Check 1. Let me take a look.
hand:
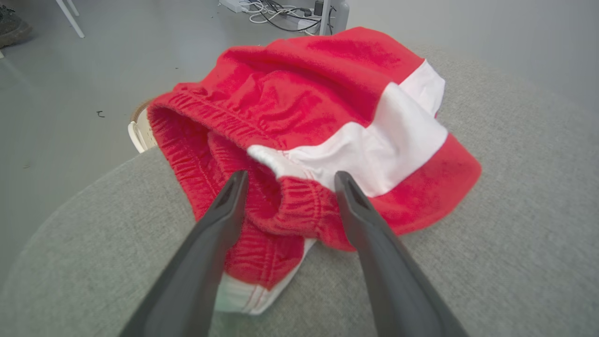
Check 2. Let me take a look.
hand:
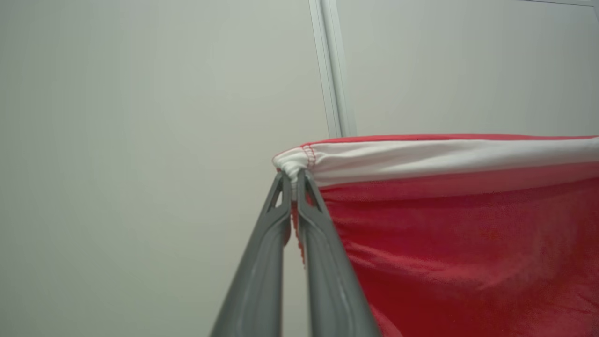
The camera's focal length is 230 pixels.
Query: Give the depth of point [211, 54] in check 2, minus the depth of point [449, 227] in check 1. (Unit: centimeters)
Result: 38.1
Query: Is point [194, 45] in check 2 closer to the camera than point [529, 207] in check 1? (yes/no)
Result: no
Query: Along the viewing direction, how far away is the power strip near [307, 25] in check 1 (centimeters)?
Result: 141.5
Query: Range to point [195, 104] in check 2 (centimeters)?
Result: 49.5
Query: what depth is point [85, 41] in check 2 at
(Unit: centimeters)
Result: 47.1
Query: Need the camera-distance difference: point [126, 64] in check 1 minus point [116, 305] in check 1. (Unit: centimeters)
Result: 102.5
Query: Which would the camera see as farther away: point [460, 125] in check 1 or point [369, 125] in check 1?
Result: point [460, 125] in check 1
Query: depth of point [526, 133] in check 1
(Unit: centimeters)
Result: 19.8
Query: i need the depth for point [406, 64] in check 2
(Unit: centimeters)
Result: 60.3
